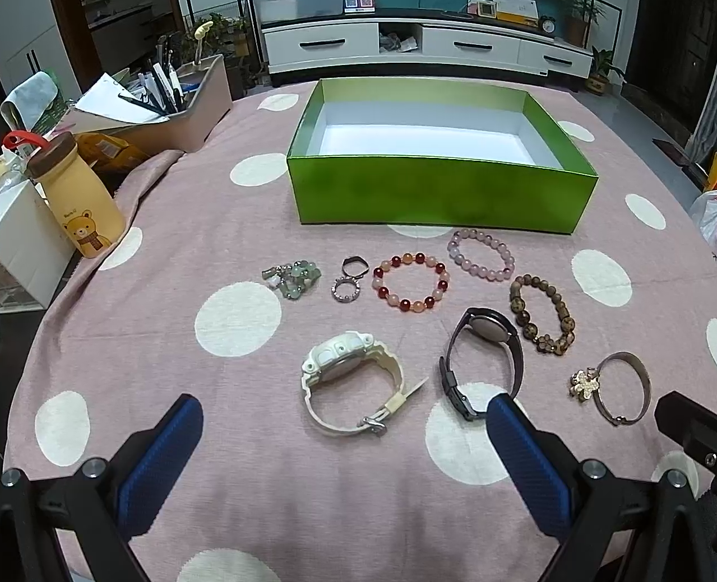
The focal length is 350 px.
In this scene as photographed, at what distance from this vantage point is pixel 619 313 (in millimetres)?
244

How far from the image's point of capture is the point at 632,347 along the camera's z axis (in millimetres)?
224

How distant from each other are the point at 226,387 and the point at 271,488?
0.078 metres

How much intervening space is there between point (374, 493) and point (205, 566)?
11.9 centimetres

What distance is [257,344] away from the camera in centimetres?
24.3

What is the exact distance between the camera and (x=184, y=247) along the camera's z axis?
307 millimetres

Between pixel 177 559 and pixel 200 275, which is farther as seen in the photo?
pixel 200 275

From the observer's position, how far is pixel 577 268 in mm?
276

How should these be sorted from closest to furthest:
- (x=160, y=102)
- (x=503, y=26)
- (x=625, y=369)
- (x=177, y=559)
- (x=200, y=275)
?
(x=177, y=559), (x=625, y=369), (x=200, y=275), (x=160, y=102), (x=503, y=26)

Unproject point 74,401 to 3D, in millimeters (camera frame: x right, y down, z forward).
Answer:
(-241, 94, 207)

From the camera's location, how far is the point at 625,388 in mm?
204

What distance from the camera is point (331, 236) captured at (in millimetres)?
305

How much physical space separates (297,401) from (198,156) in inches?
14.67

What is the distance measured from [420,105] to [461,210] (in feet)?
0.660

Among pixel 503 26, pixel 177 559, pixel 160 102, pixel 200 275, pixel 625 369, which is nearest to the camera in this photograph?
pixel 177 559

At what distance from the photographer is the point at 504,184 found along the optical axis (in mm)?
263

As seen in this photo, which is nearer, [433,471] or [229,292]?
[433,471]

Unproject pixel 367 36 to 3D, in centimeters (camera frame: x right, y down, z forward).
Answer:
(6.3, -133.9, 145.3)

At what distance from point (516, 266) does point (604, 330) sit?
0.322 feet

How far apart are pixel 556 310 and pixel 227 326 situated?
265mm

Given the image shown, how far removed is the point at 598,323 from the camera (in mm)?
240

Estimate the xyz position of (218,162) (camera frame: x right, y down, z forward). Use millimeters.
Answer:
(-179, -168, 398)
